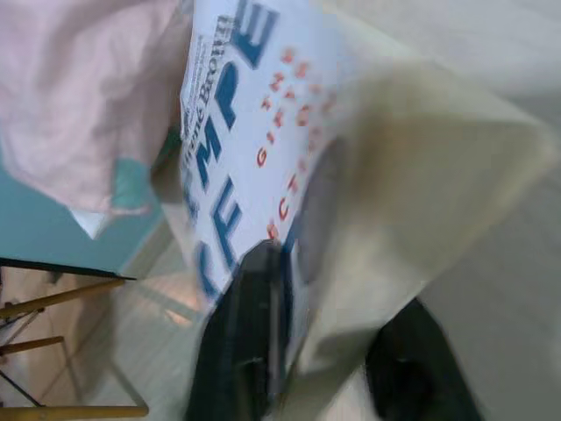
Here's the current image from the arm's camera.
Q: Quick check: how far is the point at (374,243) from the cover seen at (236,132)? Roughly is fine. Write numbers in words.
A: eleven centimetres
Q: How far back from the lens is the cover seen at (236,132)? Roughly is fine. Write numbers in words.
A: sixteen centimetres
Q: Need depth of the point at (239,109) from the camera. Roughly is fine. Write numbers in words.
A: fifteen centimetres
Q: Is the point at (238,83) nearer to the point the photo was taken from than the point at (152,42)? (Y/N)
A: Y
